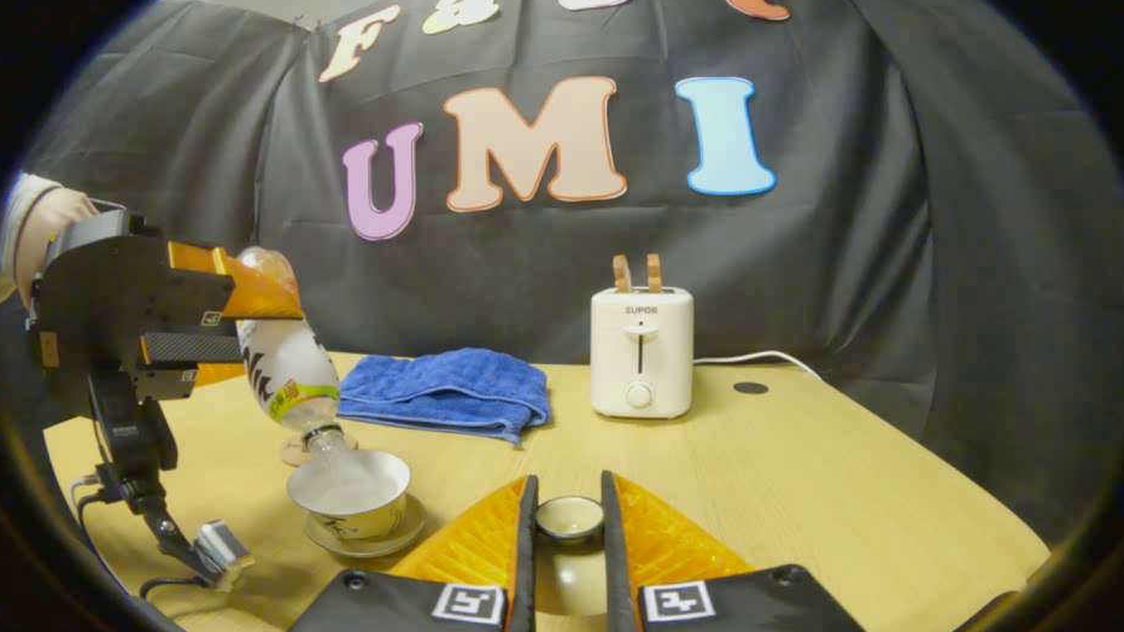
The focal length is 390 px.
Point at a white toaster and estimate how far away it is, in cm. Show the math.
Location: (644, 322)
Opposite edges: (590, 352), (692, 352)
Apparent span = 692 - 590 = 102 px
True span ≈ 12.8 cm
Depth = focal length · true span / apparent span = 390 · 12.8 / 102 = 48.9 cm
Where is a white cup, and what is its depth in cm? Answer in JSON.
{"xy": [344, 487], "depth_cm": 20.1}
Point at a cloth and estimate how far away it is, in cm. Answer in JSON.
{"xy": [467, 391], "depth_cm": 47.6}
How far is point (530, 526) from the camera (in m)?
0.104
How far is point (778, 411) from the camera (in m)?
0.469
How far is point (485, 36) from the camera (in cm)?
71.8
